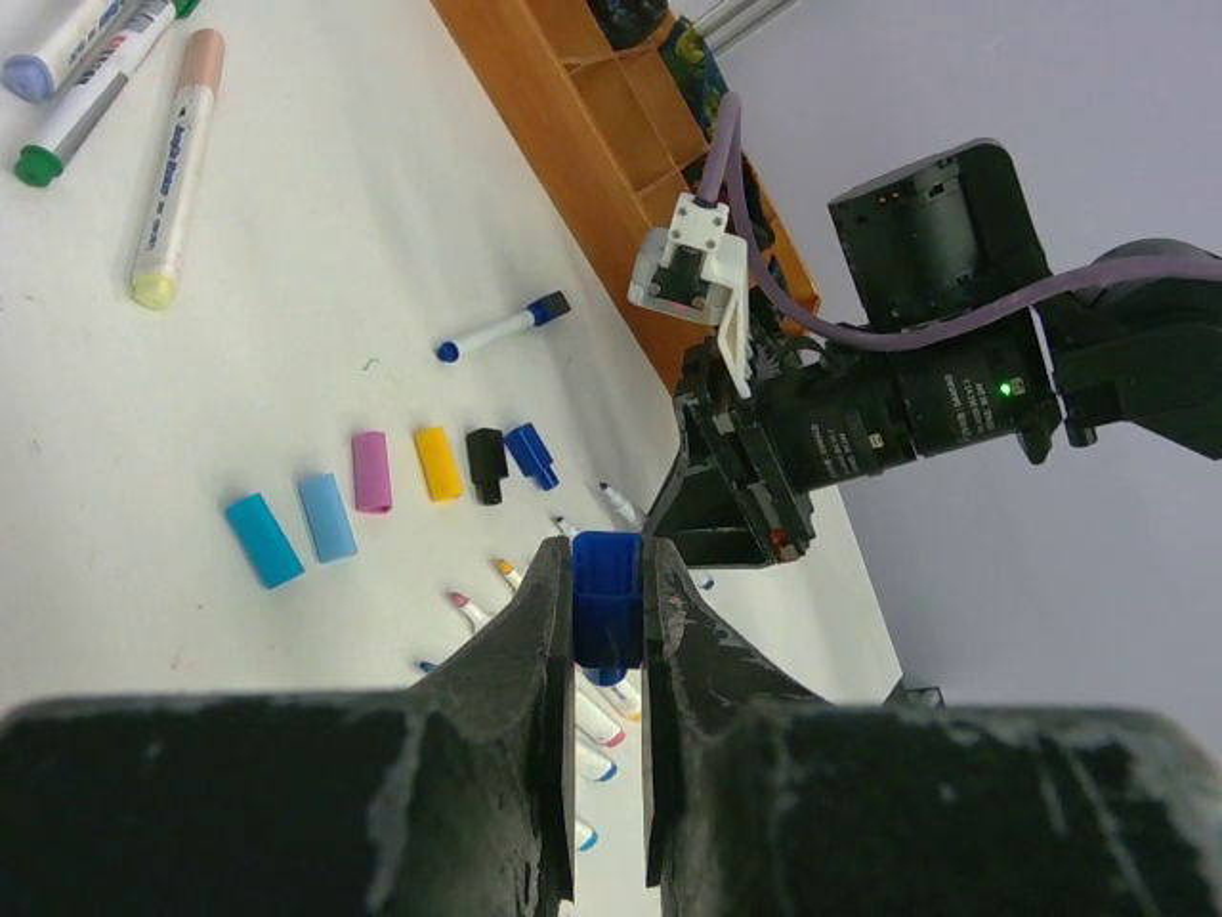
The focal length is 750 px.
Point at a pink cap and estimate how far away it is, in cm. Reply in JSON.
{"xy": [371, 459], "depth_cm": 28.3}
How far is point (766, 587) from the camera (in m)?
0.529
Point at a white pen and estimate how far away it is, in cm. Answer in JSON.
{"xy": [180, 170], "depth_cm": 25.5}
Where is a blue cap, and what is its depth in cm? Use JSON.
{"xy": [333, 535], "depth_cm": 26.0}
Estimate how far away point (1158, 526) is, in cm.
64.3
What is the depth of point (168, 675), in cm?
21.0
